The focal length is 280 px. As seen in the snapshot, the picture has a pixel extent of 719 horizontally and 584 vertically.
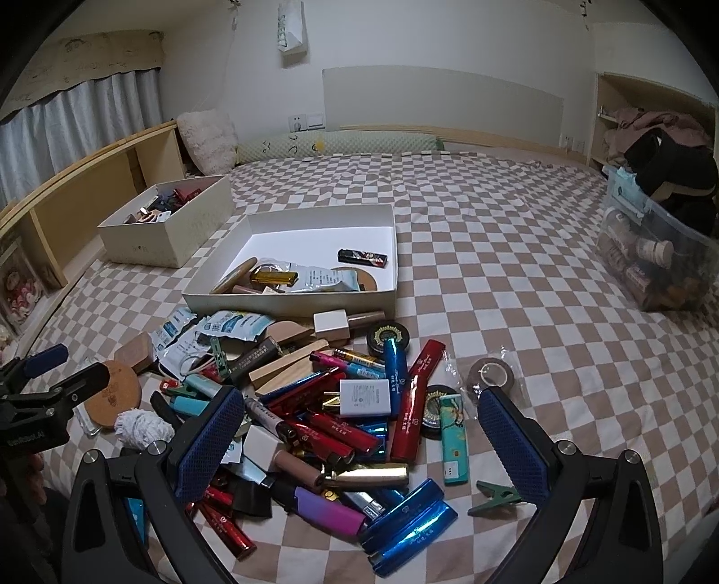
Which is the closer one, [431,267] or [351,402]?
[351,402]

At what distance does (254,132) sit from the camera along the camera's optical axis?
1.071 m

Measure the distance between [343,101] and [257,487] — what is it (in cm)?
133.0

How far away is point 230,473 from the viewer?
7.82 inches

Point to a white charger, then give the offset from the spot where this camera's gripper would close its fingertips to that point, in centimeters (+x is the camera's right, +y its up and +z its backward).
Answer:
(364, 398), offset (0.1, -4.4, -11.3)

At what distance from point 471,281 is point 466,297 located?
41mm

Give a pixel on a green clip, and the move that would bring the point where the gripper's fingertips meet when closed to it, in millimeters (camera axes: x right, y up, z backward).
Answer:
(494,497), offset (107, -116, -38)

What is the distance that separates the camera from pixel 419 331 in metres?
0.335

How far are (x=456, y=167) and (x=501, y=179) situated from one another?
0.166 meters

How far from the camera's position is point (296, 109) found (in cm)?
100.1

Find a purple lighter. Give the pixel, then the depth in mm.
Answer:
(324, 510), 171 mm

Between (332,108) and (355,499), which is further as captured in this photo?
(332,108)

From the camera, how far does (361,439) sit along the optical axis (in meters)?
0.210

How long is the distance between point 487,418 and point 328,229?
0.508 meters

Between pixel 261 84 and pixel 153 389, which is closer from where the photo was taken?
pixel 153 389

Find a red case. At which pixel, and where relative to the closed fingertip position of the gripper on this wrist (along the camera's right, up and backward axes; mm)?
(416, 400), offset (48, -46, -109)

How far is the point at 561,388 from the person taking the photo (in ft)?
0.809

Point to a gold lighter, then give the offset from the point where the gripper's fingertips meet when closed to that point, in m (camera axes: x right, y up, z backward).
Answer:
(369, 476), offset (0.005, -0.100, -0.067)

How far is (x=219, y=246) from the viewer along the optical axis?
452 millimetres

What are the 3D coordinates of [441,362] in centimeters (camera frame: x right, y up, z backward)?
(8.9, -5.9, -29.6)

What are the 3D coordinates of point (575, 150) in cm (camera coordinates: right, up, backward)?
(114.0, 84.6, -96.1)

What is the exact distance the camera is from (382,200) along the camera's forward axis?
63.7cm
